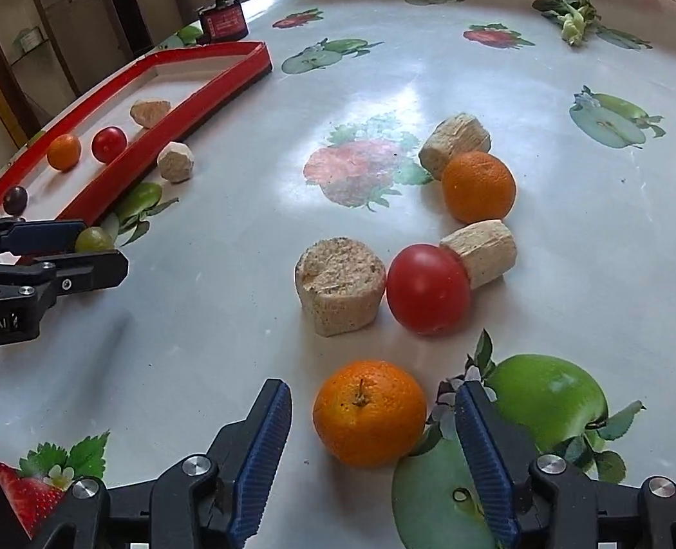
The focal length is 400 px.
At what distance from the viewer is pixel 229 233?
0.205 metres

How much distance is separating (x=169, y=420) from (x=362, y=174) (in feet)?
0.520

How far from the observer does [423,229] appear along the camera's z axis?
18.3cm

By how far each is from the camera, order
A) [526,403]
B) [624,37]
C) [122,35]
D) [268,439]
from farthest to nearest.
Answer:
[122,35] → [624,37] → [526,403] → [268,439]

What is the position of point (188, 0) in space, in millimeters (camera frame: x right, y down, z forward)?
(-836, -1470, 1647)

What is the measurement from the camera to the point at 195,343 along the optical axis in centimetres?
16.6

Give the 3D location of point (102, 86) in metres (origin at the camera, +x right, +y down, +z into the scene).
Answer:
(-0.277, -0.217, 0.362)

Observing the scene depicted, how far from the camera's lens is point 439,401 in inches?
5.23

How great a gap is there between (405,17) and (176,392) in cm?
45.4

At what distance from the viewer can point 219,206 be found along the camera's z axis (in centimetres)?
22.1

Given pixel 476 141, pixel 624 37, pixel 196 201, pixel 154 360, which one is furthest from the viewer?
pixel 624 37

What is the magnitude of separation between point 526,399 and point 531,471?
6.3 centimetres

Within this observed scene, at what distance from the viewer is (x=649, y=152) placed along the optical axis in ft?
0.641

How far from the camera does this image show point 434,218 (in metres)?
0.186

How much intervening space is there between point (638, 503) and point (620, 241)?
0.144 m

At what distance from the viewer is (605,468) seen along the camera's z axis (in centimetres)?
10.3

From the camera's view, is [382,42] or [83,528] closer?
[83,528]

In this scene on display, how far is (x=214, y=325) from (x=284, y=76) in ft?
0.828

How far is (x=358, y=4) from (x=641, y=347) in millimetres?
540

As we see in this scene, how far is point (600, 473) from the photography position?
103mm

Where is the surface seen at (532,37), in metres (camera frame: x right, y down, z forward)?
(0.197, -0.253, 0.326)

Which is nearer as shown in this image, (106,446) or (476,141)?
(106,446)

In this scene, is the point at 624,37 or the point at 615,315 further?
the point at 624,37
